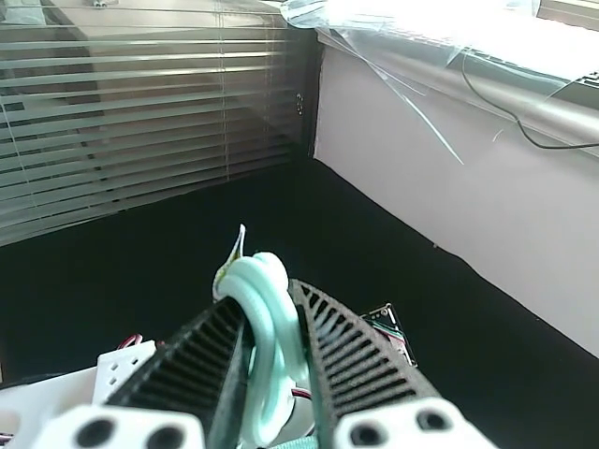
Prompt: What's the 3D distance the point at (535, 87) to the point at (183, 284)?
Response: 50.2 cm.

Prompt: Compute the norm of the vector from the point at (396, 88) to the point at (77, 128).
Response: 45.8 cm.

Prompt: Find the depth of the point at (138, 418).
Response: 7.6 cm.

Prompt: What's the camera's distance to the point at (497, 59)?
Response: 49.7 cm.

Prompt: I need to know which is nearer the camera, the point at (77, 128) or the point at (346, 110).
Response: The point at (77, 128).

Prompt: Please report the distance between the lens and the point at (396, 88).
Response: 59.5 cm.

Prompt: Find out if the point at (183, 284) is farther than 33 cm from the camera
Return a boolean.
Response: True

